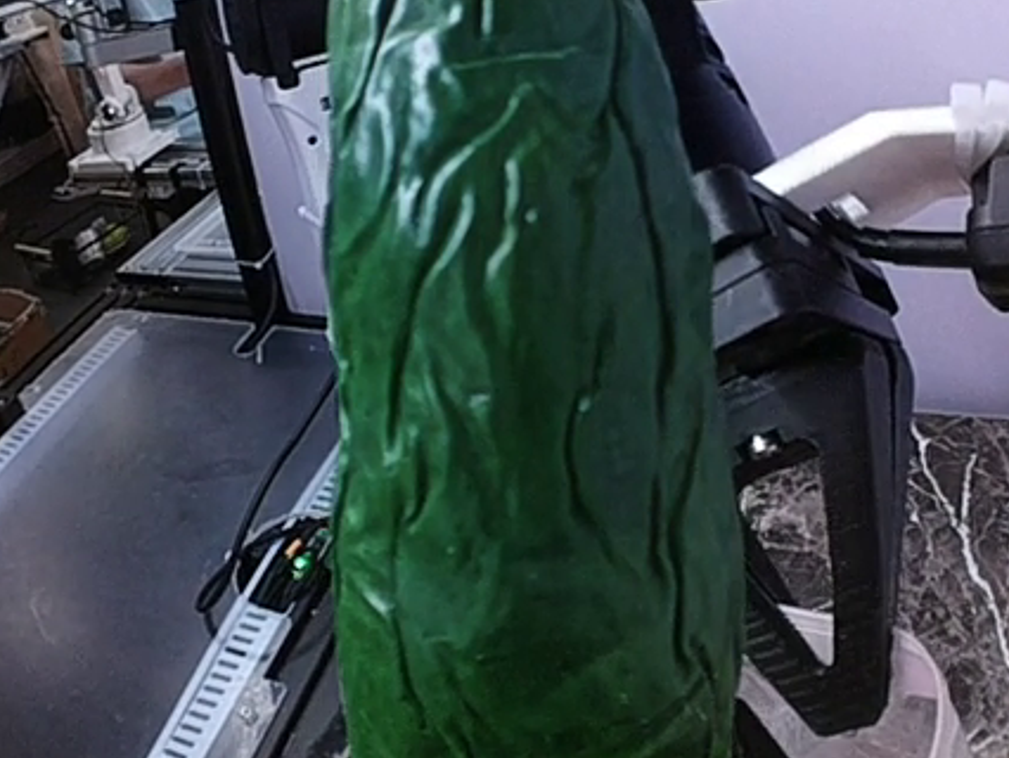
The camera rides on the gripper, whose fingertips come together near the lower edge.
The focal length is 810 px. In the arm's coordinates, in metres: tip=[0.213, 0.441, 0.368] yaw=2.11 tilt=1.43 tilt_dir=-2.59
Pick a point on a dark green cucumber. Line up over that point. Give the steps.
Dark green cucumber: pixel (543, 593)
Going straight down, the gripper lands at: (547, 735)
Offset right in the picture: about 0.002 m
Offset up in the picture: about -0.008 m (measured parallel to the ground, though from here the point appears above the landing spot)
Picture right, in the arm's axes = (cos(yaw), sin(yaw)) = (cos(2.11), sin(2.11)) = (-0.513, 0.858)
Picture up, in the arm's axes = (-sin(yaw), cos(yaw)) = (-0.858, -0.513)
Move = offset right * picture right + offset up * picture up = 0.002 * (-0.513, 0.858) + (-0.008) * (-0.858, -0.513) = (0.006, 0.006) m
Target = tip + move = (0.213, 0.441) + (0.006, 0.006) = (0.219, 0.447) m
Distance to move = sqrt(0.006^2 + 0.006^2) = 0.008 m
Lined up before the move (within 0.02 m)? 0.008 < 0.02, so yes
